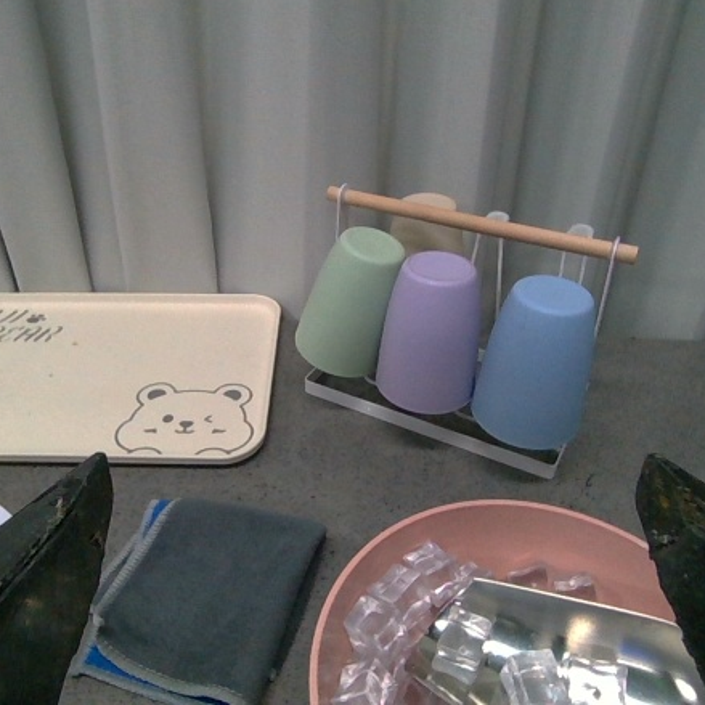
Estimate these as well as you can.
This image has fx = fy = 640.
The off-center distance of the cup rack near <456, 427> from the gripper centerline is 4 in right.
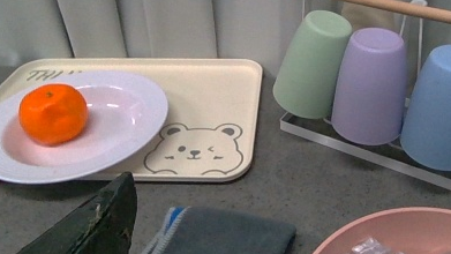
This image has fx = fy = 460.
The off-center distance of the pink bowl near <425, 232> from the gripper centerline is 4 in right.
